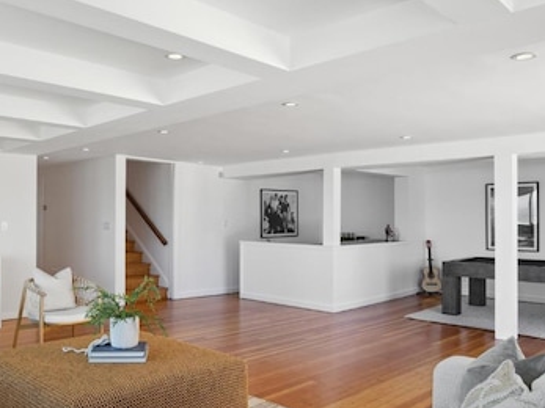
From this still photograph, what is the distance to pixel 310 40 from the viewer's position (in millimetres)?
3017

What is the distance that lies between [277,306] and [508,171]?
3574 mm

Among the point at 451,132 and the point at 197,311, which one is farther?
the point at 197,311

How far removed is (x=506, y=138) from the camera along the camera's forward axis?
6.14 metres

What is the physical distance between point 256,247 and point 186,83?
4902 mm

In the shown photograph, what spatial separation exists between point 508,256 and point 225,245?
4607 millimetres

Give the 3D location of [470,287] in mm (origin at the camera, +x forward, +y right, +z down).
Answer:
(8254, 2971, 1291)

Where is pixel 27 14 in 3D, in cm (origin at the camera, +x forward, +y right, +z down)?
(269, -132, -102)

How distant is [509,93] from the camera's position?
4145mm

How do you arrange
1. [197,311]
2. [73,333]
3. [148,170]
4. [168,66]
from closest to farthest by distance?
1. [168,66]
2. [73,333]
3. [197,311]
4. [148,170]

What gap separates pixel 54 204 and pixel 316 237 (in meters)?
5.08

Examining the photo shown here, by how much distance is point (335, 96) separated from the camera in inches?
165

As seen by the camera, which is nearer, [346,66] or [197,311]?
[346,66]

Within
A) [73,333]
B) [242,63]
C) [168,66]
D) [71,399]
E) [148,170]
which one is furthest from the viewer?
[148,170]

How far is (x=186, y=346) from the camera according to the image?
11.0 feet

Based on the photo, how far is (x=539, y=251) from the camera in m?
8.92

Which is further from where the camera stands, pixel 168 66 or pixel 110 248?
pixel 110 248

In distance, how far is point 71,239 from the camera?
27.1 feet

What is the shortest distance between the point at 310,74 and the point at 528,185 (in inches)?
275

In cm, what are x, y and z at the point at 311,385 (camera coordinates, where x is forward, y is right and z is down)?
(415, 30, 145)

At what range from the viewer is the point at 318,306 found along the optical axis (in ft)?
24.9

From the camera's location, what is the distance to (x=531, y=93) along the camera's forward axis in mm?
4158

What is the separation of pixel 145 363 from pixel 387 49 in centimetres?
216
